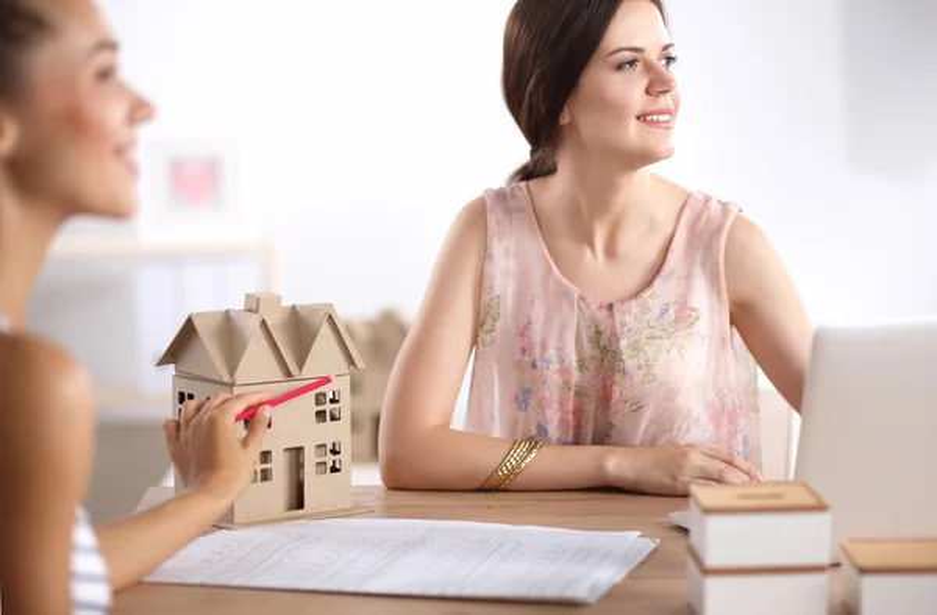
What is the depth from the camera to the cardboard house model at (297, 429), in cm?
199.1
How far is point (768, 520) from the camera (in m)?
1.702
